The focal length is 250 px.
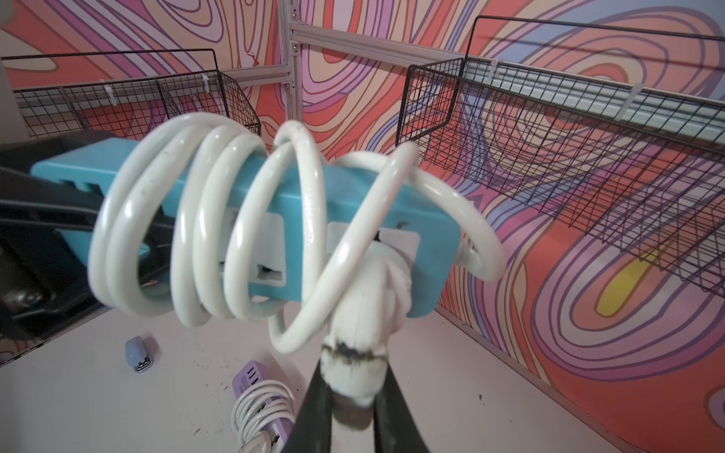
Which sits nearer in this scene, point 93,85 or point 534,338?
point 93,85

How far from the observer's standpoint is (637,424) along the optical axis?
43.4 centimetres

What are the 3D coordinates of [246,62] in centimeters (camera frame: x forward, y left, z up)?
(56.8, 23.2, 34.1)

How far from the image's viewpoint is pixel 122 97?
1.392 feet

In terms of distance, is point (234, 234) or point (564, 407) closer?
point (234, 234)

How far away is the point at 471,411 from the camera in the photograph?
448 mm

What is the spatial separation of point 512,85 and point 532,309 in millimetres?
384

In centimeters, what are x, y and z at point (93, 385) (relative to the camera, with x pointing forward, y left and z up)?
(42.8, 43.4, -25.2)

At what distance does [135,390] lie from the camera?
0.427m

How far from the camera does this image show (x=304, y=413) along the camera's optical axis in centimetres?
6.1

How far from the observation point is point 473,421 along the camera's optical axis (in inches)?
17.19

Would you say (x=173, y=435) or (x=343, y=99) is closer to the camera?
(x=173, y=435)

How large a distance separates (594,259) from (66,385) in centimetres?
88.4

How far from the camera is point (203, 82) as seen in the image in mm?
500

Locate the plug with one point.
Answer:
[352, 314]

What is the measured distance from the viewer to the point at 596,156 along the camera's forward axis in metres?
0.347

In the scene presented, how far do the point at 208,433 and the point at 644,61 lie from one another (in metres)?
0.742

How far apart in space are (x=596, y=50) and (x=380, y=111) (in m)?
0.337
